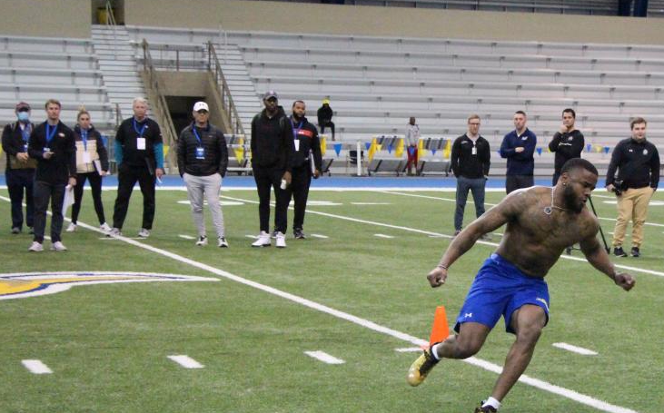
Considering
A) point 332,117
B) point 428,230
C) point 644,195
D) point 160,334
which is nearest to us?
point 160,334

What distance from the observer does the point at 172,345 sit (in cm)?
883

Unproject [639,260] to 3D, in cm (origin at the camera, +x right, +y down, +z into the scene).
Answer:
(383, 67, 1518)

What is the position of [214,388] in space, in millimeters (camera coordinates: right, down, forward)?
(-702, 1095, 7346)

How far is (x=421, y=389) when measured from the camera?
7386 millimetres

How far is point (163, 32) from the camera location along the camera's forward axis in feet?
141

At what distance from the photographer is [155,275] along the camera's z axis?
13.0 m

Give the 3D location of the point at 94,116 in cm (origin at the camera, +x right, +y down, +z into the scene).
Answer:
(-721, -273, 3744)

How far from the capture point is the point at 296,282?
1250 cm

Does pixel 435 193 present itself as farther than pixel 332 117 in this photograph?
No

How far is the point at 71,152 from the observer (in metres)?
15.4

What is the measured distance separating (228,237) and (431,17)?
100 ft

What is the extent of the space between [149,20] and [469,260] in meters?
30.7

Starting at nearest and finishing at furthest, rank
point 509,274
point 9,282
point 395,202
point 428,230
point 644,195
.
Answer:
point 509,274, point 9,282, point 644,195, point 428,230, point 395,202

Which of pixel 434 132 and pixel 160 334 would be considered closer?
pixel 160 334

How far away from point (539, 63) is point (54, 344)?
3925 cm

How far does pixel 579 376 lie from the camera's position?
7.81 meters

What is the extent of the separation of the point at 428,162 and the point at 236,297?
27.9 m

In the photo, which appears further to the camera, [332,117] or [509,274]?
[332,117]

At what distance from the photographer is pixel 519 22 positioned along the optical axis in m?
47.6

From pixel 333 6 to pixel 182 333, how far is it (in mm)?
36992

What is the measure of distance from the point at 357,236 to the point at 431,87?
87.0 feet

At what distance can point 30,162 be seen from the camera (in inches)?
667
